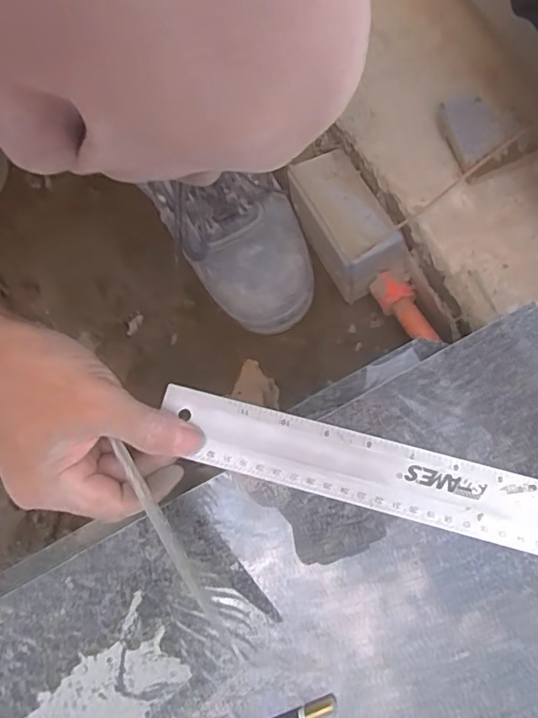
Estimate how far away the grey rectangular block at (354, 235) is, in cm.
47.6
